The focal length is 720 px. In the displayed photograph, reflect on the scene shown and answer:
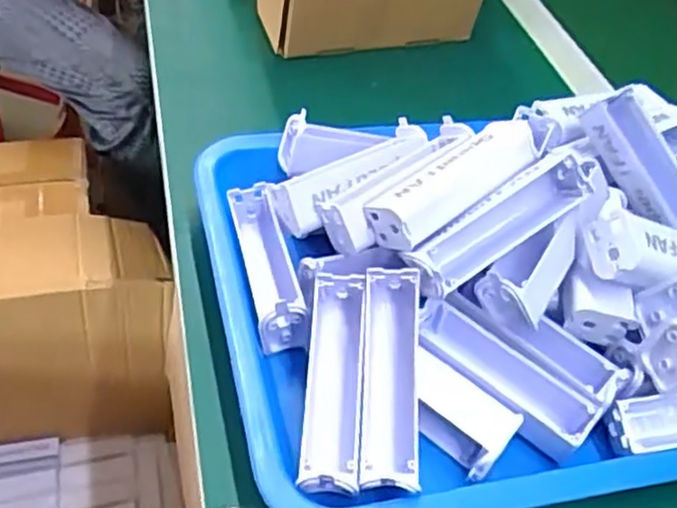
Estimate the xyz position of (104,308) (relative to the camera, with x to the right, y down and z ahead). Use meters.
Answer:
(-0.272, 0.064, 0.816)

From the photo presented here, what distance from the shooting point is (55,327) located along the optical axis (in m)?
0.82

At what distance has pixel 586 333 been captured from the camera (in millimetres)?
401

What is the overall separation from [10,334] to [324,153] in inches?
21.13

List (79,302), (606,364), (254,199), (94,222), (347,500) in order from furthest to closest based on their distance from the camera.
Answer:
(94,222) → (79,302) → (254,199) → (606,364) → (347,500)

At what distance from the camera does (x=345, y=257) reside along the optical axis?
0.41m

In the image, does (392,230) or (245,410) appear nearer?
(245,410)

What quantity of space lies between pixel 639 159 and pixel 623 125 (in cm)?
2.3

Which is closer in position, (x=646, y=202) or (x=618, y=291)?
(x=618, y=291)

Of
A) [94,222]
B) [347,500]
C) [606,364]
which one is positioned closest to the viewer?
[347,500]

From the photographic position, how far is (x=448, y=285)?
0.38 metres

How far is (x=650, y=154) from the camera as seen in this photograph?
0.46 meters

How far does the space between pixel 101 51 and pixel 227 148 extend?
2.053 feet

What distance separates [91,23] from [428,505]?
89.1cm

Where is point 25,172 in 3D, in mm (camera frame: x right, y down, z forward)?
(-444, -115, 978)

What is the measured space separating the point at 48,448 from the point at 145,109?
0.50 metres

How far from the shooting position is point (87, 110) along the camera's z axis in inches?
40.79

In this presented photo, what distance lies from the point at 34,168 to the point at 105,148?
0.12 m

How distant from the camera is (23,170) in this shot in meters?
0.98

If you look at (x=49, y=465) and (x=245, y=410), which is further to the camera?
(x=49, y=465)

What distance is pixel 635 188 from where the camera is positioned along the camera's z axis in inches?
18.05

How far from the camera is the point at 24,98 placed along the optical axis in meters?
1.48

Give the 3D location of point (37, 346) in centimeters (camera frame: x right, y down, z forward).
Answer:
(-35.8, 11.0, 83.1)
